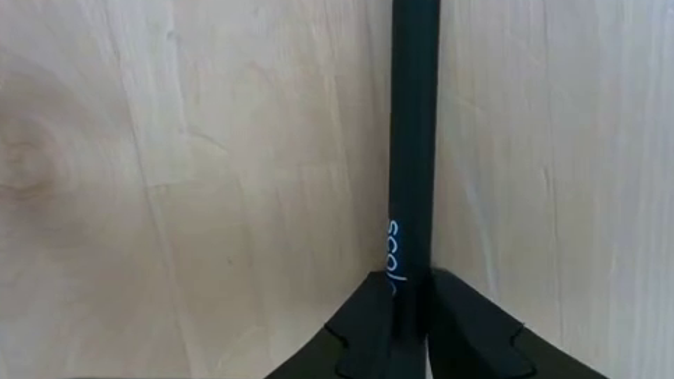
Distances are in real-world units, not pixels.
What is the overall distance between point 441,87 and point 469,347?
54mm

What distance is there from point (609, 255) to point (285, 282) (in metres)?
0.07

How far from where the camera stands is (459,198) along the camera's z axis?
0.10 metres

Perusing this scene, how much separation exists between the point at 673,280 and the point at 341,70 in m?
0.09

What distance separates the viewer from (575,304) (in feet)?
0.34

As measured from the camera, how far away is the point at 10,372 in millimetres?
106

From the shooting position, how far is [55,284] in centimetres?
10.3

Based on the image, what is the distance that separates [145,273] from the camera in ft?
0.34

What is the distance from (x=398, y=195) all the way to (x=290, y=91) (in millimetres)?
32

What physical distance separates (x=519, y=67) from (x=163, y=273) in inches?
3.54

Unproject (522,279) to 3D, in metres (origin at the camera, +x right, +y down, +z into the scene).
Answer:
(0.043, 0.021, 0.101)

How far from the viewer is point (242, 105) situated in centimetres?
9.7

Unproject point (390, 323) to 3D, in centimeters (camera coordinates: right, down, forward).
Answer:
(0.9, 2.3, 7.7)

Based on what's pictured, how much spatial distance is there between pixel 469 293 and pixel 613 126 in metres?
0.05

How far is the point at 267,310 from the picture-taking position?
103 mm

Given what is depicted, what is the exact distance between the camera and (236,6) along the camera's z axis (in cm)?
9.4

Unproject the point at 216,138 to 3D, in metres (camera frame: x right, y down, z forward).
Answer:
(-0.026, -0.011, 0.098)

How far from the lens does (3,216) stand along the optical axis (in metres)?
0.10
